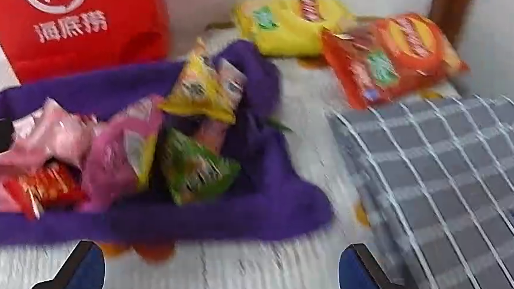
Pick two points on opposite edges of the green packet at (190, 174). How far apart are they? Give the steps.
Actual size ≈ 6.3 cm
Opposite edges: (161, 159), (224, 191)
Size in the image = √((224 - 161)² + (191 - 159)²) = 71 px
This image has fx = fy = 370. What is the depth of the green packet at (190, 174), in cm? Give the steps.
Distance from the camera = focal length · actual size / size in the image = 370 · 6.3 / 71 = 32.8 cm
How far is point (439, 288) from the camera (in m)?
0.230
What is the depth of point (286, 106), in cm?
41.4
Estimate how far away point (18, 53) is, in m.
0.430
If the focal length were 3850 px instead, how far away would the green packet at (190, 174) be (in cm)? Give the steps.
Distance from the camera = focal length · actual size / size in the image = 3850 · 6.3 / 71 = 341.6 cm
